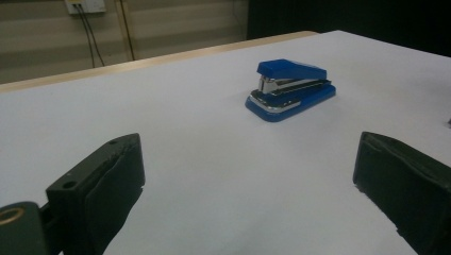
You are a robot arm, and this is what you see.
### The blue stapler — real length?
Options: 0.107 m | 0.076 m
0.107 m

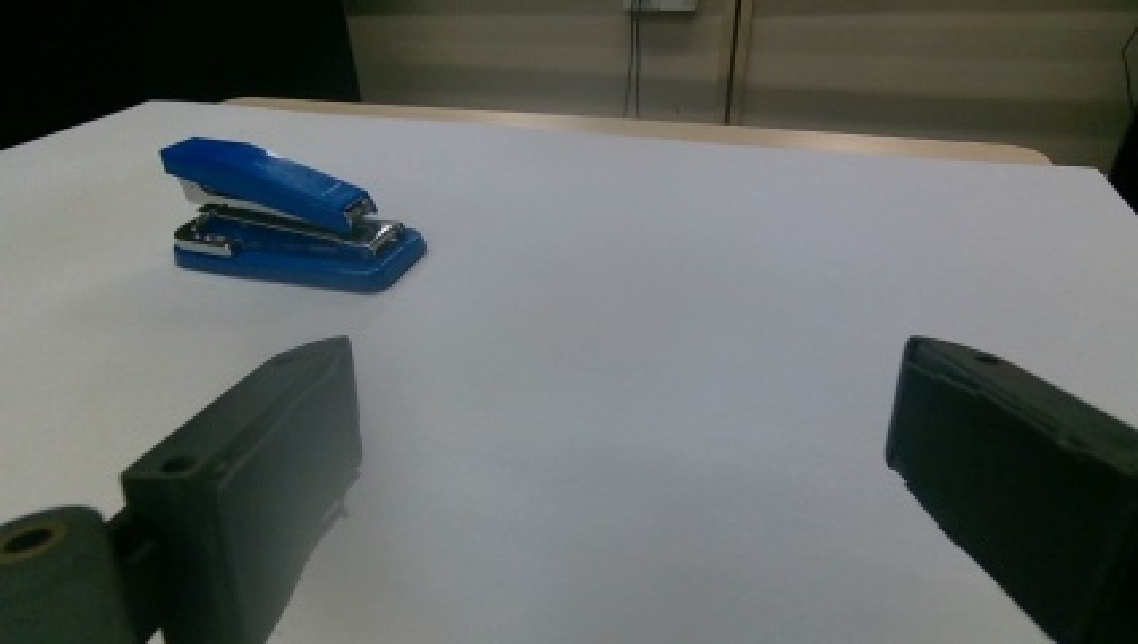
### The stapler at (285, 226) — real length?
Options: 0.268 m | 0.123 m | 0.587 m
0.123 m

